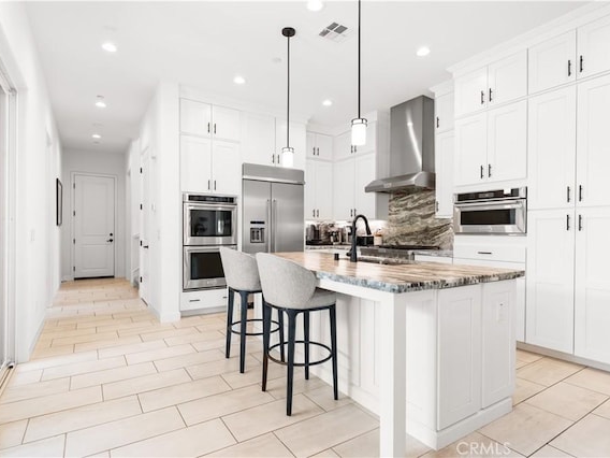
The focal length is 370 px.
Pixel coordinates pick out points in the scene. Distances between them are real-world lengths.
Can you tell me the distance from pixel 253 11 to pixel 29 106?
6.67 ft

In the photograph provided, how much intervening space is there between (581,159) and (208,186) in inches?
147

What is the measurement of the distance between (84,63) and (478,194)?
4197mm

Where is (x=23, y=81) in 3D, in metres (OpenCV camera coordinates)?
(-2.16, -1.13, 2.77)

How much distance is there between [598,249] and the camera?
2.77 m

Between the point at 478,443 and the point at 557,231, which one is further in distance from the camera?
the point at 557,231

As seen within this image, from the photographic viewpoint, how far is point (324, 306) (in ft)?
7.02

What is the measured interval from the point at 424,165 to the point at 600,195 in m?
2.04

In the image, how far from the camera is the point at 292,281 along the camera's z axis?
2.03 m

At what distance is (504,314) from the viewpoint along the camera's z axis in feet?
6.67

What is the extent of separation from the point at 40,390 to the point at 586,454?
315cm

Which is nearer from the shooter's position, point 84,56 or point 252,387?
point 252,387

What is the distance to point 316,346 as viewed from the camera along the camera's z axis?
258cm

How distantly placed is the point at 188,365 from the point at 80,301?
348 cm

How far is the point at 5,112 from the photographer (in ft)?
8.97

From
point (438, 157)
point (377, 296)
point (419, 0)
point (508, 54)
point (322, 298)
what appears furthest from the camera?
point (438, 157)

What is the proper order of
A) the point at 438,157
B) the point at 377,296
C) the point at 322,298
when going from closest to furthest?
the point at 377,296 < the point at 322,298 < the point at 438,157

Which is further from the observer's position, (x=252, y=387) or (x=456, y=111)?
(x=456, y=111)

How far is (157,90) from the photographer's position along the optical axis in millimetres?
4332

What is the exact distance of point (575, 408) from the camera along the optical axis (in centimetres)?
219

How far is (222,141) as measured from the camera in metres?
4.64

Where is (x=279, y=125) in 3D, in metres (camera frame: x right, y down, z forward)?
(-0.36, -1.47, 5.16)

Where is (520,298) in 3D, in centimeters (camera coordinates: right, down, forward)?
(191, 61, 325)
